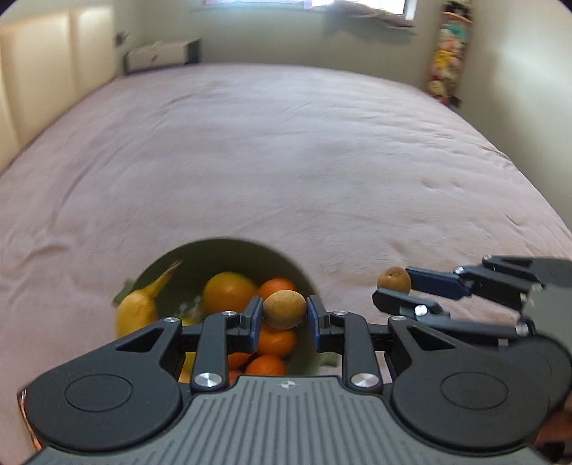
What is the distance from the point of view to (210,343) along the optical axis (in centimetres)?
8.1

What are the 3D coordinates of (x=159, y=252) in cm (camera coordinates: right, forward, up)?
(-18.6, 35.7, -1.9)

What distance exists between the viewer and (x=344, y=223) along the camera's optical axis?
1.414ft

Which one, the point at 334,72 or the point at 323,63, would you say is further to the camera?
the point at 323,63

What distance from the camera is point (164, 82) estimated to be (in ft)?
3.30

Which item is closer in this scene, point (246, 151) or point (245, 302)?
point (245, 302)

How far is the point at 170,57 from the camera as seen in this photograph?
1.39 meters

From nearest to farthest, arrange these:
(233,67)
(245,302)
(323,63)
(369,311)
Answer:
(245,302) → (369,311) → (233,67) → (323,63)

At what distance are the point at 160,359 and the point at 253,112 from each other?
0.79 metres

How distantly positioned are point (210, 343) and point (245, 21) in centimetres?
228.7

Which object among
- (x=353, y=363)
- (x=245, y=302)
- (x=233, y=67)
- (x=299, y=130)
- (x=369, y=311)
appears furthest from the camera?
(x=233, y=67)

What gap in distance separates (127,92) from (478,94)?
2452 mm

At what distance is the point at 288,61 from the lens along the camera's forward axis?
5.976 ft

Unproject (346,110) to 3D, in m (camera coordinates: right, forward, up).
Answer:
(0.201, 0.812, 0.433)

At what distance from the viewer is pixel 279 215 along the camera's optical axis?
43.3 centimetres

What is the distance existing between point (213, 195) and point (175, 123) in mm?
389

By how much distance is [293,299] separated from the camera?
146 millimetres

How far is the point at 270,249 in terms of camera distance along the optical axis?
0.930ft

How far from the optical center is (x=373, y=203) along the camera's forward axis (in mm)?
473

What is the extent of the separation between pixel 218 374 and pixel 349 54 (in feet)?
7.84

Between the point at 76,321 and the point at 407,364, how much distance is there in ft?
1.25

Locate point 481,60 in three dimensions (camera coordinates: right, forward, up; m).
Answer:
(1.595, 1.366, 1.469)
